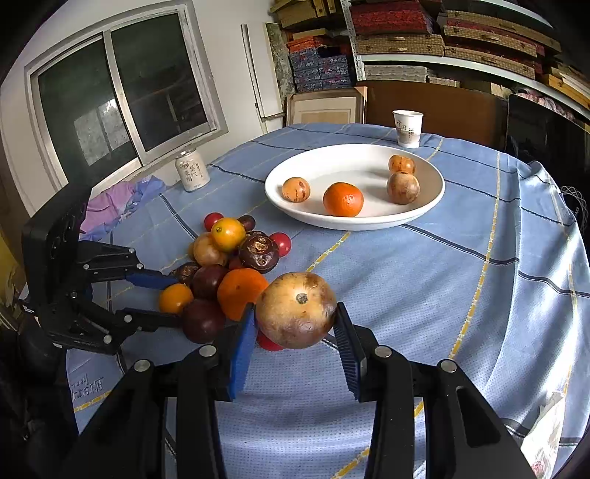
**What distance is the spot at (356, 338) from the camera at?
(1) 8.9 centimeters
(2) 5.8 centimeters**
1

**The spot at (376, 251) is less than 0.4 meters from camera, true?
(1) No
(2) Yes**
2

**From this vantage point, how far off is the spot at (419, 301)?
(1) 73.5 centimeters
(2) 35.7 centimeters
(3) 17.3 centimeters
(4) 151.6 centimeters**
3

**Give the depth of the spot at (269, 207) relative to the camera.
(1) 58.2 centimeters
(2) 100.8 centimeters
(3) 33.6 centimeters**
3

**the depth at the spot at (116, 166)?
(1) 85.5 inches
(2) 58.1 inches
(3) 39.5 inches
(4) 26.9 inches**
3

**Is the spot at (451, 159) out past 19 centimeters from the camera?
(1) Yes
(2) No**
1

